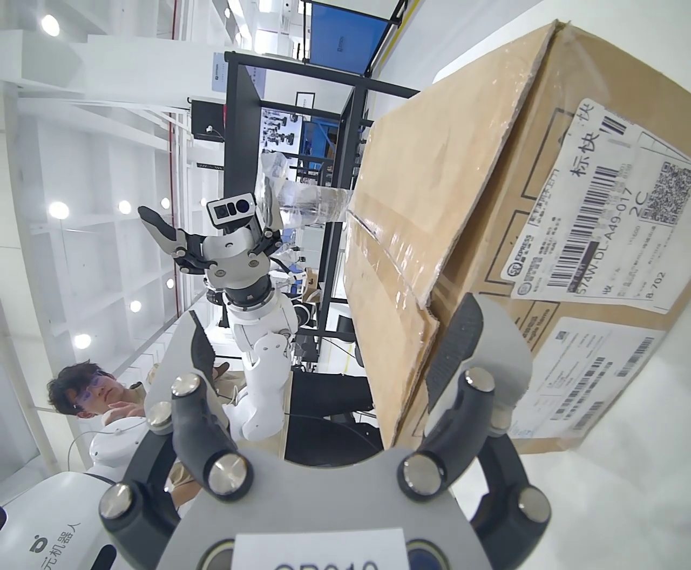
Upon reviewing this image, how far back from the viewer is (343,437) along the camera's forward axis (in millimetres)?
824

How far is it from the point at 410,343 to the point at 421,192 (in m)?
0.092

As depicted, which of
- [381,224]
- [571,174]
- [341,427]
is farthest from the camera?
[341,427]

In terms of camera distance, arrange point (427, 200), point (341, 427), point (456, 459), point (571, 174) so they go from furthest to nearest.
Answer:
point (341, 427), point (427, 200), point (571, 174), point (456, 459)

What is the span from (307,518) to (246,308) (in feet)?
1.048

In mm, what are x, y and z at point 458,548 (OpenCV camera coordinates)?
(23, 50, 46)

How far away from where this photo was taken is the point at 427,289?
13.9cm

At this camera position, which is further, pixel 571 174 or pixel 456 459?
pixel 571 174

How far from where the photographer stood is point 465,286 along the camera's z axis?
4.83 inches

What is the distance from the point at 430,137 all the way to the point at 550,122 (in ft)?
0.239

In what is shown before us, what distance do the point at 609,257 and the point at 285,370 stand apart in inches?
16.75

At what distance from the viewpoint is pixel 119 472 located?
40.7 centimetres

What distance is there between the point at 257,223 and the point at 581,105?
271mm

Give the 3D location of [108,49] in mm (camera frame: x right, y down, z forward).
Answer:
(-2712, -2781, 2757)

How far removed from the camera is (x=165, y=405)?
75mm

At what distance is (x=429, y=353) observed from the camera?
0.142m

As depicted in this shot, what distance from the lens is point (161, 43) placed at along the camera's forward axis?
286.1cm

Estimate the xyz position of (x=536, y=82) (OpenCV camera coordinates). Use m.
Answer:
(0.074, -0.074, 0.088)

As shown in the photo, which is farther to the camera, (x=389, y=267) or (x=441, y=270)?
(x=389, y=267)

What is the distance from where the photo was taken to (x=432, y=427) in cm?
7.5

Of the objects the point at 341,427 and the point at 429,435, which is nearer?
the point at 429,435

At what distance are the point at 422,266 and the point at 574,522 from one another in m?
0.239

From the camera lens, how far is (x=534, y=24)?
0.259 m
